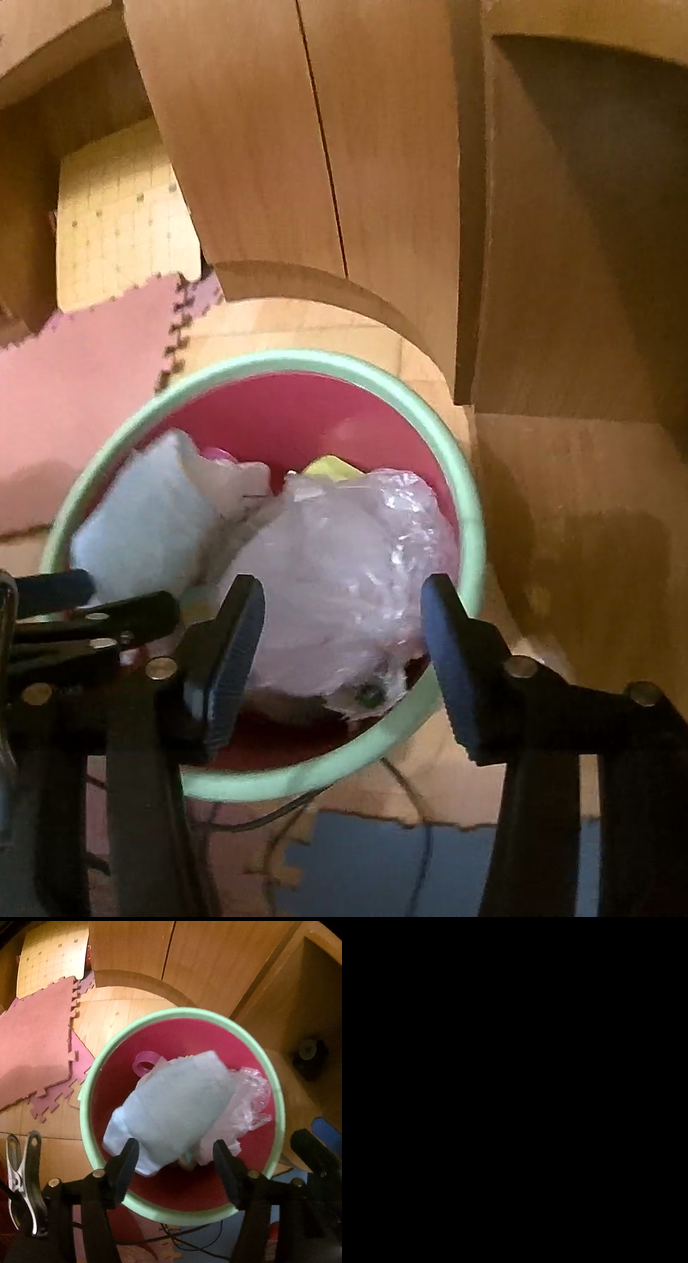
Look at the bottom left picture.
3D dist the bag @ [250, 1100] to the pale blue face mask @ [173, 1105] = 13 cm.
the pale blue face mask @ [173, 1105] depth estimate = 12 cm.
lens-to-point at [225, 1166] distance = 9 cm.
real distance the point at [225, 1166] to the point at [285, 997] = 32 cm.
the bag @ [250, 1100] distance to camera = 19 cm.
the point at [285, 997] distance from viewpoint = 21 cm.
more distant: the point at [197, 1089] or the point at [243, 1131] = The point at [243, 1131].
